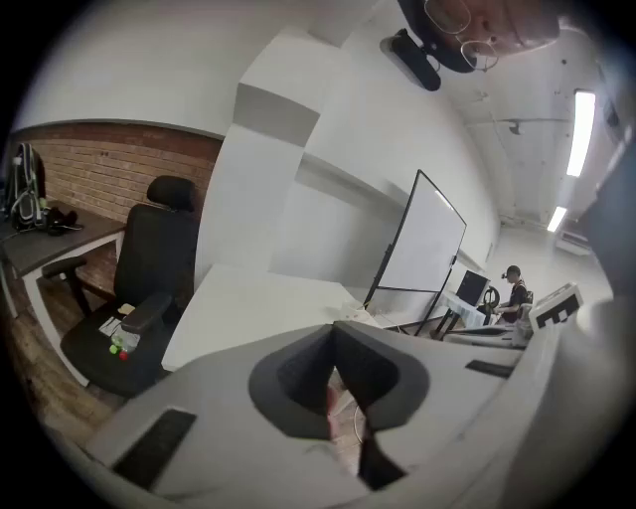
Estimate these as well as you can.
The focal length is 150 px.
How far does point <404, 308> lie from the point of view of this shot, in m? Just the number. 1.772
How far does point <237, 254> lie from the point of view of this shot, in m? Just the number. 0.728
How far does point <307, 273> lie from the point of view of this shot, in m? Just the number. 1.113
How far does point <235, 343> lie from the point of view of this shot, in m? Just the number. 0.332
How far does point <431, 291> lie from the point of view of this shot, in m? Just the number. 1.392
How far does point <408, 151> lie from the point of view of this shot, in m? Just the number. 0.943
